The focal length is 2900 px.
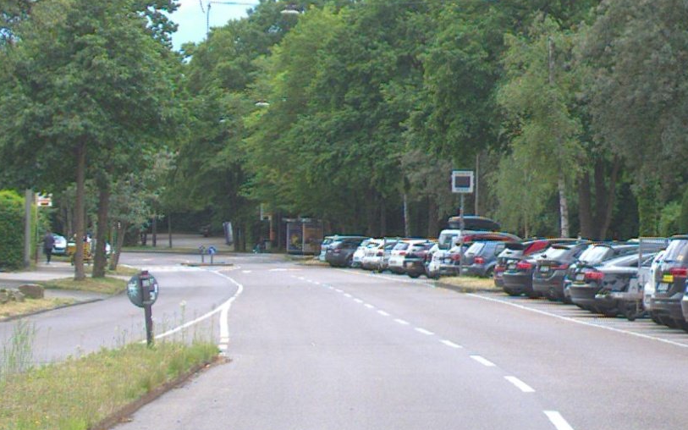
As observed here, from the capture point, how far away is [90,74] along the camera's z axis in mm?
79206

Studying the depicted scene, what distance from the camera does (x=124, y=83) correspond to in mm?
79709

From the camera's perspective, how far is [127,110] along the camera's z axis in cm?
7971

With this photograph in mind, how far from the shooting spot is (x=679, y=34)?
215 ft

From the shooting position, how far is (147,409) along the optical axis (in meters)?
22.5

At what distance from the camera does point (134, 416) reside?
70.5 feet
